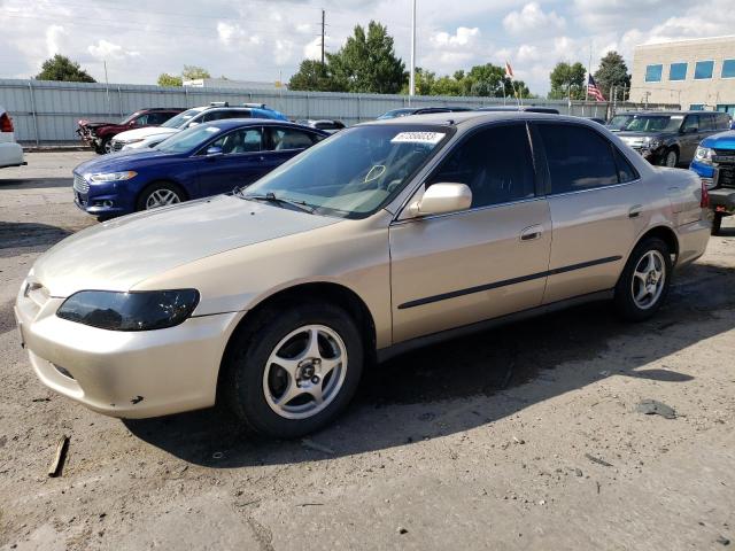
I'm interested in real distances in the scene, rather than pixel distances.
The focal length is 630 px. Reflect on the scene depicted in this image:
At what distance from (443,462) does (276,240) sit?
137 centimetres

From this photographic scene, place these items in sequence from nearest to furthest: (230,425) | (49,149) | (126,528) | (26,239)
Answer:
(126,528) < (230,425) < (26,239) < (49,149)

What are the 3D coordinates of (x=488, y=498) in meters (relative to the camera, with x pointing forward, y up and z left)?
(2.79, -0.98, -0.53)

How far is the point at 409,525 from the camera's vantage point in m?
2.61

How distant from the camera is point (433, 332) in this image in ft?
12.3

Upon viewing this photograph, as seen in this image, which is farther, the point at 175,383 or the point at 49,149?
the point at 49,149

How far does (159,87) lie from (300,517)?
95.6 ft

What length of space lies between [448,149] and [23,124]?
2723 centimetres

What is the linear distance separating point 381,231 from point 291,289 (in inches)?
24.1

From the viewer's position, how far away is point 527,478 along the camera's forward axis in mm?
2939

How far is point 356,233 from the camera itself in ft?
11.0

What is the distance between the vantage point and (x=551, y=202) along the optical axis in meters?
4.17

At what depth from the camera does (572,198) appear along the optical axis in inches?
169

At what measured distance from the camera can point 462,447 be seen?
3.21 meters

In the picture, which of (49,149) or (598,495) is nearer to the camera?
(598,495)

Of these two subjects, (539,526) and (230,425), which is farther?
(230,425)

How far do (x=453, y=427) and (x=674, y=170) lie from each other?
324 centimetres

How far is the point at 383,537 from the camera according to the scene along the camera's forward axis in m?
2.53

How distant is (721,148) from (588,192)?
5.58 meters

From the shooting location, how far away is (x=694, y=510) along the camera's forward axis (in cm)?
270

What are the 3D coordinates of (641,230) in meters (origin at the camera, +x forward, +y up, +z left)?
(4.71, 0.34, -2.04)

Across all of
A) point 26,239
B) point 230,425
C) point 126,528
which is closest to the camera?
point 126,528

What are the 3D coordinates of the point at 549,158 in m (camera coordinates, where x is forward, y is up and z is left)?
(4.29, 0.79, -1.23)
